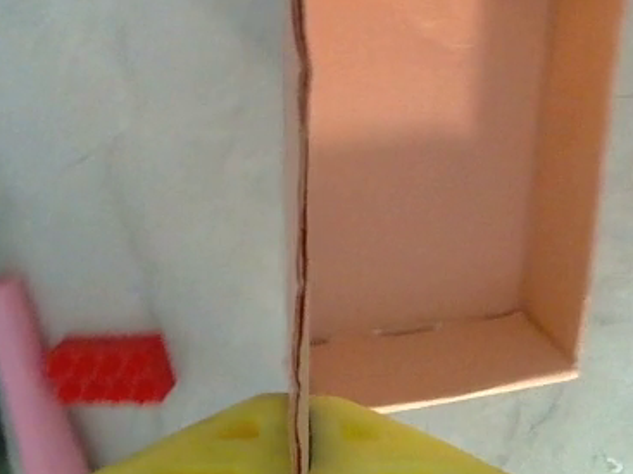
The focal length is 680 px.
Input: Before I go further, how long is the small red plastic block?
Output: I'd say 67 millimetres.
